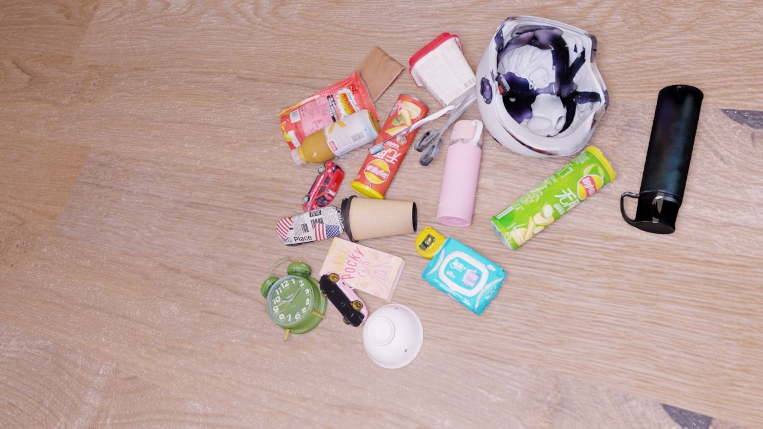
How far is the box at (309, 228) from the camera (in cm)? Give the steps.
Edge pixels: (277, 234), (342, 218)
Actual span parallel to the image plane ≈ 13.6 cm
Span in the image = sqrt((342 - 277)^2 + (234 - 218)^2) = 67 px
Focal length ≈ 550 px
Depth = focal length * actual span / span in the image = 550 * 13.6 / 67 = 111.6 cm
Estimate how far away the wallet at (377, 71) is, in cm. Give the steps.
Edge pixels: (402, 65), (372, 100)
Actual span parallel to the image plane ≈ 10.3 cm
Span in the image = sqrt((402 - 372)^2 + (100 - 65)^2) = 46 px
Depth = focal length * actual span / span in the image = 550 * 10.3 / 46 = 123.2 cm
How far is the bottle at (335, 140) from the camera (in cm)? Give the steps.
Edge pixels: (293, 159), (376, 121)
Actual span parallel to the image plane ≈ 19.1 cm
Span in the image = sqrt((376 - 293)^2 + (159 - 121)^2) = 91 px
Depth = focal length * actual span / span in the image = 550 * 19.1 / 91 = 115.4 cm
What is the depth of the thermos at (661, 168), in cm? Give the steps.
Edge pixels: (683, 84), (643, 231)
Actual span parallel to the image plane ≈ 25.0 cm
Span in the image = sqrt((683 - 643)^2 + (231 - 84)^2) = 152 px
Depth = focal length * actual span / span in the image = 550 * 25.0 / 152 = 90.5 cm
